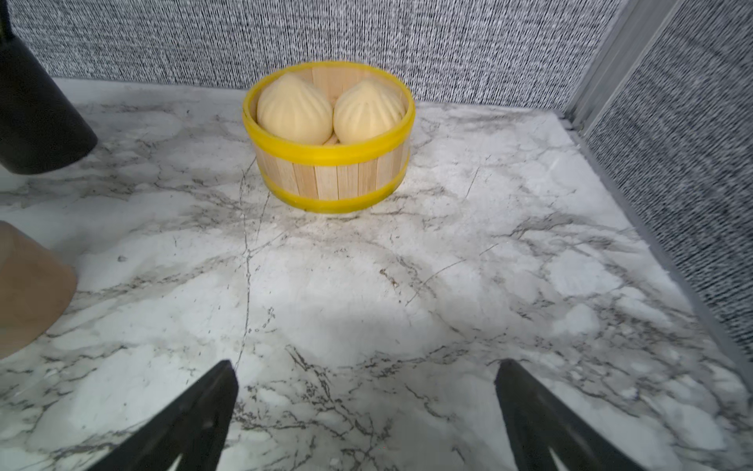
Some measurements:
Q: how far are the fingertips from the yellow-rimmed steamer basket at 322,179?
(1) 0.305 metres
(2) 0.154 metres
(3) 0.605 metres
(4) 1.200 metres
(2)
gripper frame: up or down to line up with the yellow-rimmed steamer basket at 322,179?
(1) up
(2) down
(1)
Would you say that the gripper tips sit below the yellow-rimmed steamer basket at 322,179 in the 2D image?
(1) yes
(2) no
(1)
